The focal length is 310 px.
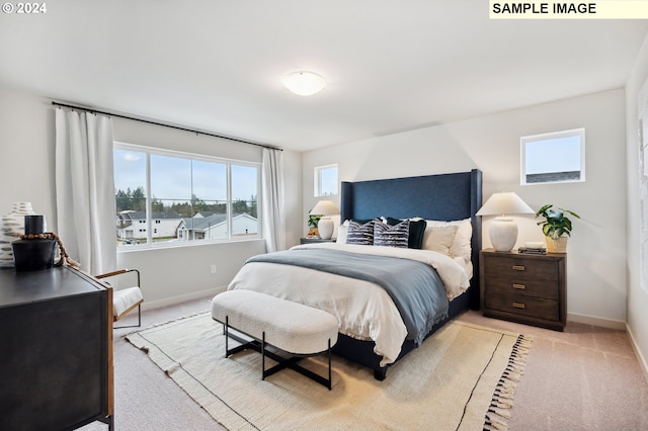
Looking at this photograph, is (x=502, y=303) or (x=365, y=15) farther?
(x=502, y=303)

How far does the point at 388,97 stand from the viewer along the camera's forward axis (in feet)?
10.5

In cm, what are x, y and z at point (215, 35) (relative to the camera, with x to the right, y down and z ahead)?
(-74, -122, 207)

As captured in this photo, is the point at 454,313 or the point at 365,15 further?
the point at 454,313

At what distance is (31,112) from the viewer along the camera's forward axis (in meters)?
3.07

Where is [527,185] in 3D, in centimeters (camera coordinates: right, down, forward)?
(235, -35, 354)

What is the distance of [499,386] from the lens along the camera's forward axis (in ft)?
6.70

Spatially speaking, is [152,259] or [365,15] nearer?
[365,15]

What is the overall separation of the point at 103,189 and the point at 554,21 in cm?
436

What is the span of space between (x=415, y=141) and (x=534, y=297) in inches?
97.1

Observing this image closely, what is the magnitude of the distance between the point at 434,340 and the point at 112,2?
3.39m

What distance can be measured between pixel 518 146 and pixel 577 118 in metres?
0.57

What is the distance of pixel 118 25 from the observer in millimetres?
1952

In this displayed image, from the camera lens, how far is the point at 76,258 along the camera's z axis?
3248 millimetres

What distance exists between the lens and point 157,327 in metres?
3.15

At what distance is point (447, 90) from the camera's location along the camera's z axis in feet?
9.92

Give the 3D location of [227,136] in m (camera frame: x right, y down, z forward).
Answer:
(-1.49, -1.22, 4.71)

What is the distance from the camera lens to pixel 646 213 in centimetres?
197

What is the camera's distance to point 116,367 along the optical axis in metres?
2.34

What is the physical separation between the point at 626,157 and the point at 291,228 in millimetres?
4617

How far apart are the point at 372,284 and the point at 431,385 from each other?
2.51 ft

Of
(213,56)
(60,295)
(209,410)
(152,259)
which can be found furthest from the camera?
(152,259)

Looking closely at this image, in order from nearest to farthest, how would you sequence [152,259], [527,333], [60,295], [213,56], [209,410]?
1. [60,295]
2. [209,410]
3. [213,56]
4. [527,333]
5. [152,259]
